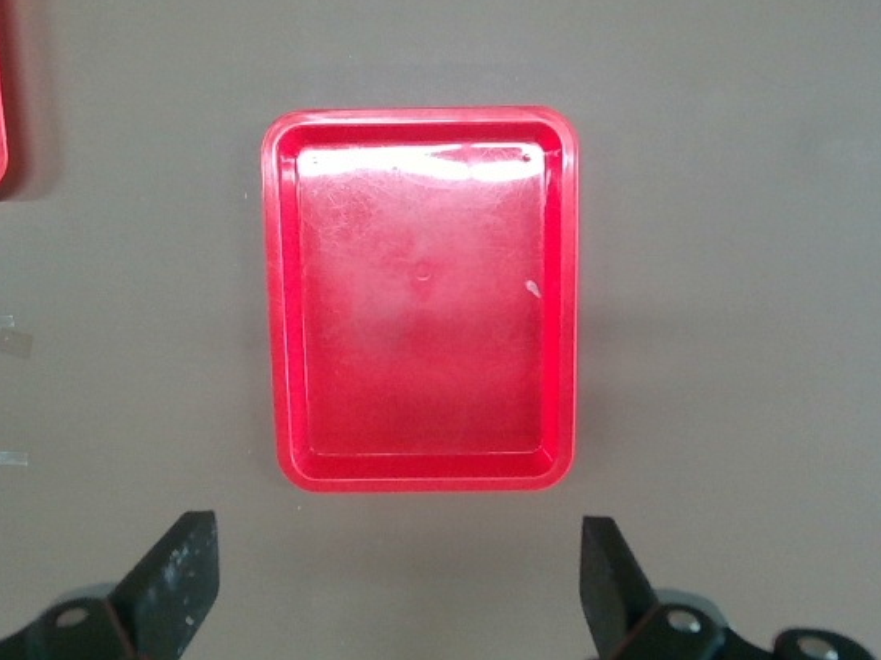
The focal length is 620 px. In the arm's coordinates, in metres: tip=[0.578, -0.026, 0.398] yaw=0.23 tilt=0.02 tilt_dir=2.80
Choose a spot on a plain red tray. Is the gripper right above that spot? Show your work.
Plain red tray: pixel (420, 317)
Where the gripper would land: (437, 322)
Offset right in the image ≈ -0.015 m
Offset up in the image ≈ 0.005 m
Image right, in the arm's axes = (cos(yaw), sin(yaw)) = (cos(0.23), sin(0.23)) = (0.974, 0.228)
Image up, in the arm's axes = (-sin(yaw), cos(yaw)) = (-0.228, 0.974)
Move = offset right · image right + offset up · image up = -0.015 · (0.974, 0.228) + 0.005 · (-0.228, 0.974) = (-0.016, 0.001) m
New position = tip + move = (0.578, -0.026) + (-0.016, 0.001) = (0.562, -0.025) m
Distance to move = √((-0.016)² + 0.001²) = 0.016 m
Lined up (within 0.02 m)? 0.016 < 0.02, so yes
